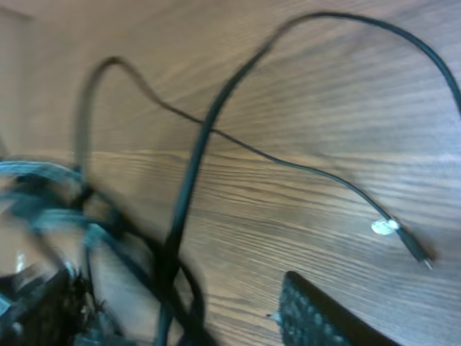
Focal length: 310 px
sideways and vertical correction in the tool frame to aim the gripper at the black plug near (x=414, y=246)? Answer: Move 17.1 centimetres to the right and 7.7 centimetres down.
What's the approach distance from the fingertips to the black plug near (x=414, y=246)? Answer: That'd be 11.8 centimetres.
